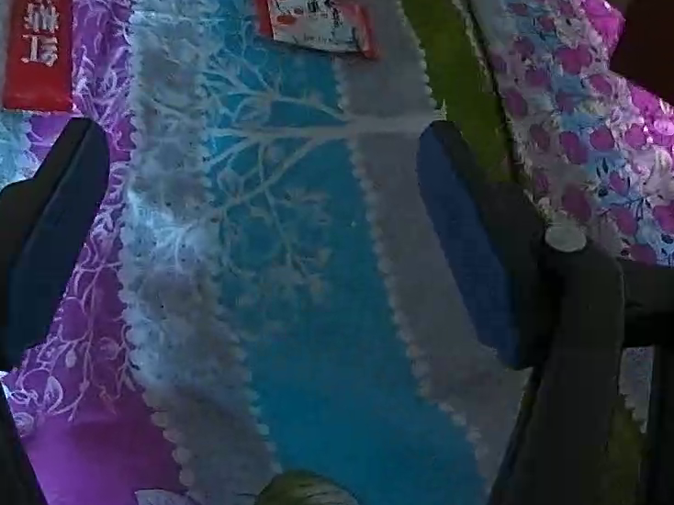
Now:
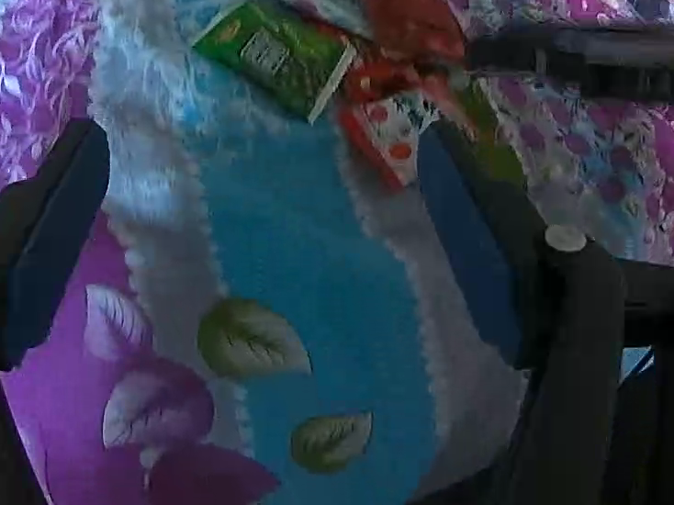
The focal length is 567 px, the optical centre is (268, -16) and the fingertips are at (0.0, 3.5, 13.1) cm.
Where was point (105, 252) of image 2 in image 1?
[153, 449]
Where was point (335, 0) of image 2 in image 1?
[382, 128]
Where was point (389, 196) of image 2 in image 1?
[446, 349]
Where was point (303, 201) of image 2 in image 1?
[355, 370]
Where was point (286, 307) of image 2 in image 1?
[342, 476]
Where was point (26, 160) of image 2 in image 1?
[60, 367]
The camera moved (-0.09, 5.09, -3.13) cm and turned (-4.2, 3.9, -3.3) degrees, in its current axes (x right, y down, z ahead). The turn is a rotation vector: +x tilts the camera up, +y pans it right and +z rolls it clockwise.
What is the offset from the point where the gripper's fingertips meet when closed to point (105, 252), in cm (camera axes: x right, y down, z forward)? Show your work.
Match in image 1: (153, 449)
Lens distortion: too large to triangulate
Depth ≈ 19.0 cm
Right of the camera ≈ -6.2 cm
Down from the camera ≈ 10.1 cm
Offset = (right, down, depth) − fingertips = (-6.2, 10.1, 19.0) − (0.0, 3.5, 13.1) = (-6.2, 6.6, 5.9) cm
Would the fingertips close on that exact spot? no
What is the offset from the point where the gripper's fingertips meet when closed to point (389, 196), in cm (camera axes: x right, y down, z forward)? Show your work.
Match in image 1: (446, 349)
Lens distortion: too large to triangulate
Depth ≈ 25.1 cm
Right of the camera ≈ 5.7 cm
Down from the camera ≈ 10.1 cm
Offset = (right, down, depth) − fingertips = (5.7, 10.1, 25.1) − (0.0, 3.5, 13.1) = (5.7, 6.6, 12.0) cm
Would the fingertips close on that exact spot? no
